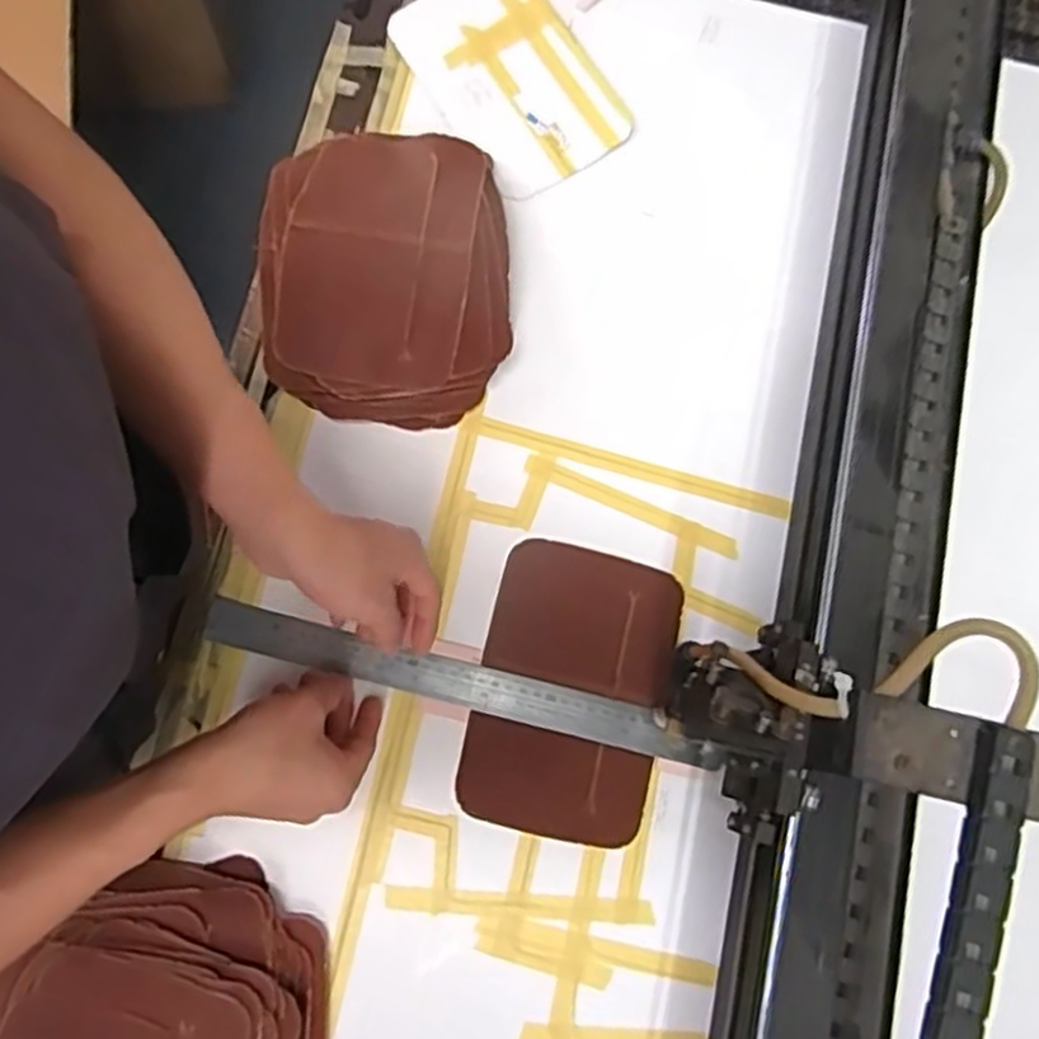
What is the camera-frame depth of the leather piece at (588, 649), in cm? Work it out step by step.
Opposite edges: (604, 552), (541, 837)
Physical span across the view: about 20.9 cm
Span in pixels = sqrt((604 - 541)^2 + (837 - 552)^2) = 292 px
Focal length: about 850 px
Depth = focal length * physical span / span in pixels = 850 * 20.9 / 292 = 60.8 cm
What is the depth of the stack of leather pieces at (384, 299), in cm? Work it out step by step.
Opposite edges: (384, 133), (384, 425)
Physical span across the view: about 21.6 cm
Span in pixels = 425 - 133 = 292 px
Depth = focal length * physical span / span in pixels = 850 * 21.6 / 292 = 62.9 cm
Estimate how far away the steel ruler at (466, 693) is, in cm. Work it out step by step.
Opposite edges: (207, 617), (722, 752)
Physical span across the view: about 37.0 cm
Span in pixels = sqrt((722 - 207)^2 + (752 - 617)^2) = 532 px
Depth = focal length * physical span / span in pixels = 850 * 37.0 / 532 = 59.1 cm
